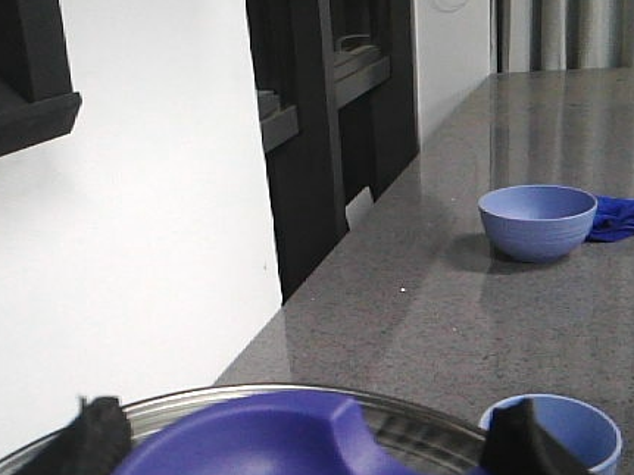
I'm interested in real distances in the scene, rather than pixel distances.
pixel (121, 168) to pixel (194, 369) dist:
0.22 m.
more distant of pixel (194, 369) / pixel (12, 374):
Pixel (194, 369).
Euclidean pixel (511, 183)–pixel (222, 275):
0.69 m.
